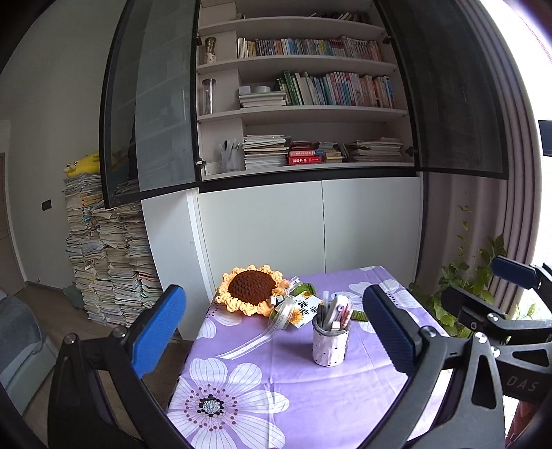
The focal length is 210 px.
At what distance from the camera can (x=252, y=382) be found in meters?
0.310

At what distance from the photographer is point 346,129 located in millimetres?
1076

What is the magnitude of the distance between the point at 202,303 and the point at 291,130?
3.262 feet

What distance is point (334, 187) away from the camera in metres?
0.840

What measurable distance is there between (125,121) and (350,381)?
73.1 cm

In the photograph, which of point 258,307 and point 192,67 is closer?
point 258,307

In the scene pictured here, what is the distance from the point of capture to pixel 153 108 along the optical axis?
0.481 metres

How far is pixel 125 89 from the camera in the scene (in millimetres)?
338

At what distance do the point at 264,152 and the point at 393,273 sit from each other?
859 mm

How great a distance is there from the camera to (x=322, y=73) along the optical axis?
0.887 m

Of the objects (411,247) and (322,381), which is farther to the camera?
(411,247)

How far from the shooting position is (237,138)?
86.1cm

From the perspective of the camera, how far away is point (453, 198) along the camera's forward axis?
687 mm

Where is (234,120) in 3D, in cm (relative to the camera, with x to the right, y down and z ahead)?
(-18.9, -46.3, 83.8)

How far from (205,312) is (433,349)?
100.3 centimetres

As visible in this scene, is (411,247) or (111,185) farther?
(411,247)

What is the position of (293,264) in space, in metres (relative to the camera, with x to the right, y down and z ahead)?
(0.072, 0.168, 0.916)

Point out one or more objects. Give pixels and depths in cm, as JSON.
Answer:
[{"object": "crocheted sunflower", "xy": [251, 289], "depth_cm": 53.1}, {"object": "printed tag", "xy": [304, 311], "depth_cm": 47.9}, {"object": "pen holder", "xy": [329, 340], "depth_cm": 31.2}, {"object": "purple flowered counter", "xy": [283, 390], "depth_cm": 28.8}]
